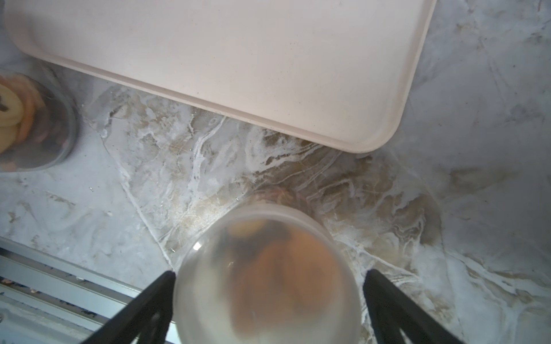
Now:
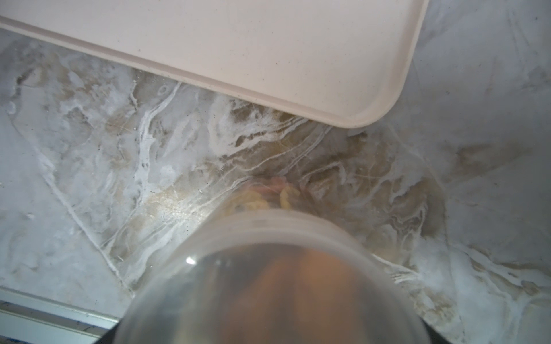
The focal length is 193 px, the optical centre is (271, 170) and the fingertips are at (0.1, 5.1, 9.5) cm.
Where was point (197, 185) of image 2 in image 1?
[235, 194]
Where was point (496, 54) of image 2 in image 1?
[481, 94]
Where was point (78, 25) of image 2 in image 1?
[156, 76]
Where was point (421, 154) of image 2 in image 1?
[418, 175]
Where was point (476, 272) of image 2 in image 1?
[472, 279]
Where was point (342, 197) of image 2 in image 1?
[351, 207]
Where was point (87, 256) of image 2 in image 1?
[148, 247]
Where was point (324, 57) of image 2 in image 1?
[336, 98]
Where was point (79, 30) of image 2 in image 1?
[156, 79]
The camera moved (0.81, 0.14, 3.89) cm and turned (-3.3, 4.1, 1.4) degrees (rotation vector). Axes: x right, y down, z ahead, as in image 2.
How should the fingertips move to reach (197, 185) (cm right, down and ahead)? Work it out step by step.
Match in image 1: (235, 194)
Lens distortion: small
With the camera's turn undone = (235, 194) rotated by (3.3, -4.1, -1.4) degrees = (221, 184)
Disparity in x = 221 - 197 = 24 px
Pixels from centre = 221 - 271 = -50 px
Depth = (focal length × move right - pixels from centre × move ahead) / disparity = (193 × 0.81 - (-50) × 3.89) / 24 = (156.33 - (-194.5)) / 24 = 350.83 / 24 = 14.6 cm
Right of the camera = (x - centre x) × depth / focal length = (197 - 271) × 14.6 / 193 = -5.6 cm
Down from the camera = (y - centre y) × depth / focal length = (185 - 170) × 14.6 / 193 = 1.1 cm
From the fingertips = (right, down, depth) - fingertips = (-5.6, 1.1, 14.6) - (0.1, 5.1, 9.5) = (-5.7, -4.0, 5.1) cm
Would the fingertips close on that exact spot? no
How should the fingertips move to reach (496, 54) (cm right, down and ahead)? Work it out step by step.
Match in image 1: (481, 94)
Lens distortion: small
With the camera's turn undone = (481, 94) rotated by (3.3, -4.1, -1.4) degrees = (456, 82)
Disparity in x = 456 - 496 = -40 px
Pixels from centre = 456 - 271 = 185 px
Depth = (focal length × move right - pixels from centre × move ahead) / disparity = (193 × 0.81 - 185 × 3.89) / (-40) = (156.33 - 719.65) / (-40) = -563.32 / (-40) = 14.1 cm
Right of the camera ≈ 16.5 cm
Down from the camera ≈ -8.0 cm
From the fingertips = (right, down, depth) - fingertips = (16.5, -8.0, 14.1) - (0.1, 5.1, 9.5) = (16.4, -13.1, 4.6) cm
Would the fingertips close on that exact spot? no
